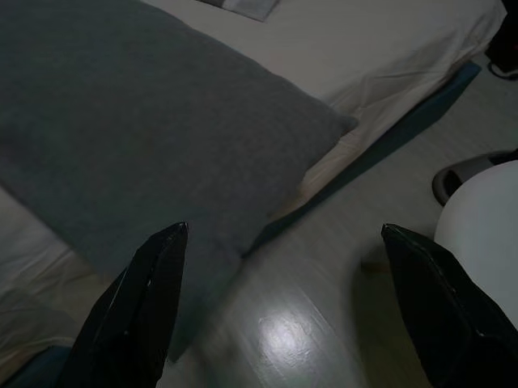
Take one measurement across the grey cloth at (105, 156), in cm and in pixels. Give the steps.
True size ≈ 24.1 cm
Edges: (53, 228), (198, 32)
Size in the image = sqrt((198 - 53)^2 + (228 - 32)^2) = 244 px
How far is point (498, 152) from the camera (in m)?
0.95
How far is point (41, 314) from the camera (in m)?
0.39
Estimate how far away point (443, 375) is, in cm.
7.7
